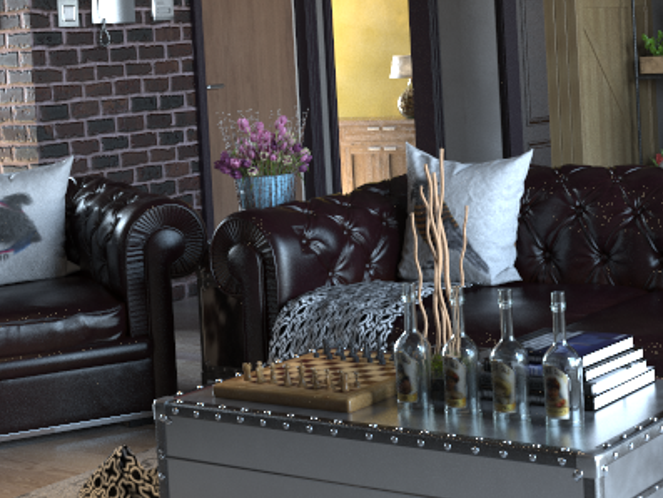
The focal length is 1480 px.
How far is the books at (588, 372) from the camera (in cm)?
350.2
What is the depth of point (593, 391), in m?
3.486
